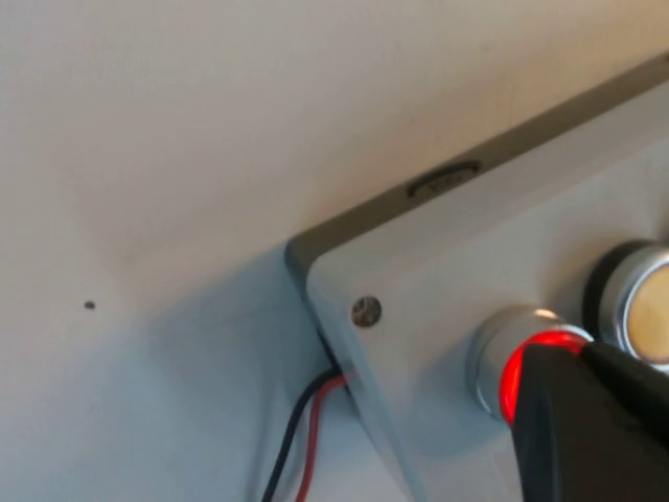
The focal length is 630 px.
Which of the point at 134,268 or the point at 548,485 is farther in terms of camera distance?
the point at 134,268

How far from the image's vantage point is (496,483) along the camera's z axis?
167mm

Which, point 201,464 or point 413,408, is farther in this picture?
point 201,464

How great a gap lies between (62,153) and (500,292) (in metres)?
0.141

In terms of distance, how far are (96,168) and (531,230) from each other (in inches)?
5.34

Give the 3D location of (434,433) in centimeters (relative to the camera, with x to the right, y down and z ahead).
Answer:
(2.4, 4.4, 16.1)

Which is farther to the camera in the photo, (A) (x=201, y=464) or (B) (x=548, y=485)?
(A) (x=201, y=464)

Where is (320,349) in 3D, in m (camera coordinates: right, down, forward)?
(-0.006, 0.034, 0.231)

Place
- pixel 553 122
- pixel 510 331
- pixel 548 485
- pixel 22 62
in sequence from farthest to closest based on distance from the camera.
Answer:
pixel 553 122 → pixel 22 62 → pixel 510 331 → pixel 548 485

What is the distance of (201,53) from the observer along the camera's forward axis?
0.207 metres

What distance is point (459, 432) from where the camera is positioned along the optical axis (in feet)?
0.532

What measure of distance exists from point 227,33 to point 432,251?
0.106 m

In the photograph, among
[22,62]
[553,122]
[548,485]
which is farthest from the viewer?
[553,122]

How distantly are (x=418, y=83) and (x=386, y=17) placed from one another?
24 millimetres

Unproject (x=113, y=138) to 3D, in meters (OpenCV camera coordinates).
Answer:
(-0.072, -0.038, 0.205)

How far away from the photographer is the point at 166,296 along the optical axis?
0.216 meters

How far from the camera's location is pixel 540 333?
0.488ft

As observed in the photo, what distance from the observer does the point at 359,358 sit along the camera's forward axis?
0.156 metres

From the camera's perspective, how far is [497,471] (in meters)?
0.166

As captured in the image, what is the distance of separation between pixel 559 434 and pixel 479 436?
0.268 ft

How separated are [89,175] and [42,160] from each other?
0.014m

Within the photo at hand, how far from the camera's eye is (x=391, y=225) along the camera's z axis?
0.568ft

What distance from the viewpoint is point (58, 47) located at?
19.8 centimetres
